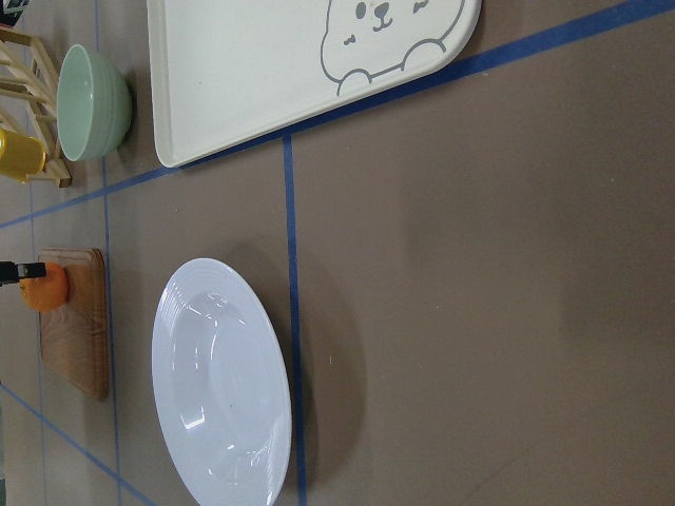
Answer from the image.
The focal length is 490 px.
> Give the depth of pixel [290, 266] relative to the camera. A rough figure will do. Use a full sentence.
The z-distance from the camera to pixel [290, 266] is 39 centimetres.
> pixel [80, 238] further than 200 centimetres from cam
no
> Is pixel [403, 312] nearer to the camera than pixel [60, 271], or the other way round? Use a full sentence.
Weighing pixel [60, 271] against pixel [403, 312] for camera distance, the nearer is pixel [403, 312].
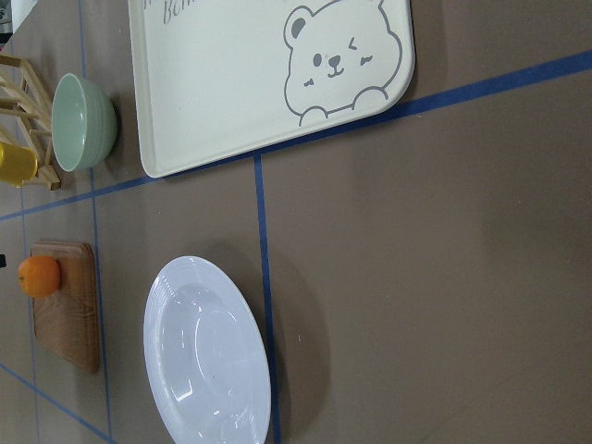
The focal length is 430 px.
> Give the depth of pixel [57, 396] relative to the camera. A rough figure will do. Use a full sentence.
The z-distance from the camera to pixel [57, 396] is 86 centimetres.
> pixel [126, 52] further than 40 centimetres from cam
yes
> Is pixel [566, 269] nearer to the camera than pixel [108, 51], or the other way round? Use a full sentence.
Weighing pixel [108, 51] against pixel [566, 269] for camera distance, the nearer is pixel [566, 269].
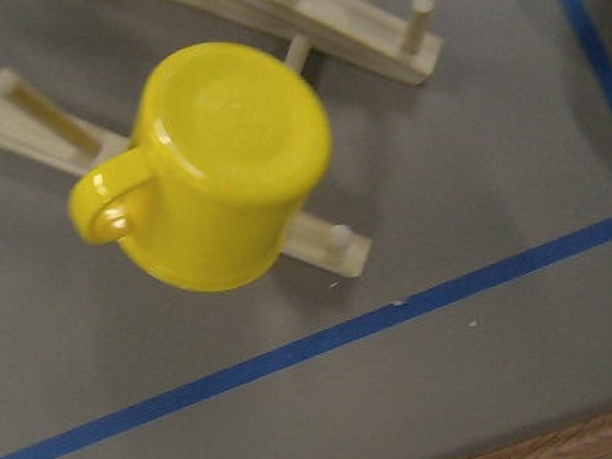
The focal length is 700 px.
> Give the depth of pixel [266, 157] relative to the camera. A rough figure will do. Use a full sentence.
The z-distance from the camera to pixel [266, 157] is 24 centimetres.
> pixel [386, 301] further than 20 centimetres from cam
yes
